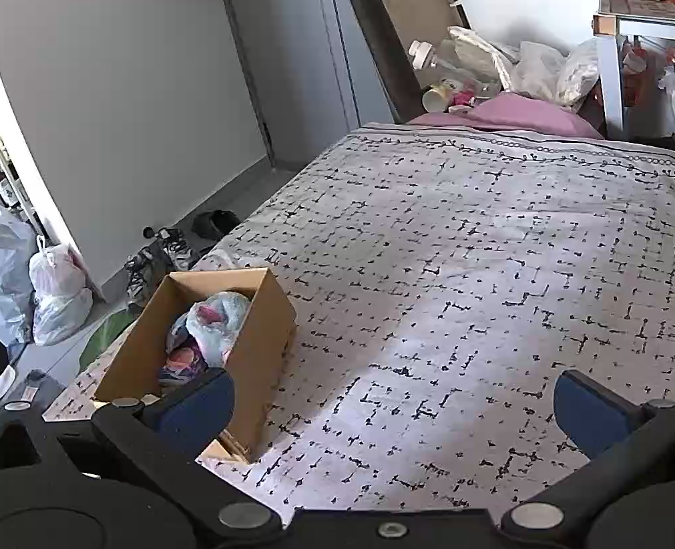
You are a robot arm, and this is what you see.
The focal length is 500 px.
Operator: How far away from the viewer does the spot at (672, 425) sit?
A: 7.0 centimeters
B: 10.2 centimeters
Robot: A: 7.0 centimeters
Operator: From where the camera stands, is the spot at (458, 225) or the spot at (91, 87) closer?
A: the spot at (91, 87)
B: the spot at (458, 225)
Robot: B: the spot at (458, 225)
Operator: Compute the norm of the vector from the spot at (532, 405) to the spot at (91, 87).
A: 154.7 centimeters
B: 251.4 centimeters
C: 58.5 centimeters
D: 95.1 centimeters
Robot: A: 154.7 centimeters
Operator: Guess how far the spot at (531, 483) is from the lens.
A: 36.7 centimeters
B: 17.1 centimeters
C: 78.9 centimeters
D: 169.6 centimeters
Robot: A: 36.7 centimeters
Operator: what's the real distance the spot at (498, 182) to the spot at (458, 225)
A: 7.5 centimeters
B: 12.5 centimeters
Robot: B: 12.5 centimeters
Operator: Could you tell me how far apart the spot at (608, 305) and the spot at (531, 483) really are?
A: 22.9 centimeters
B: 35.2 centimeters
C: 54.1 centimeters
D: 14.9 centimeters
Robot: A: 22.9 centimeters
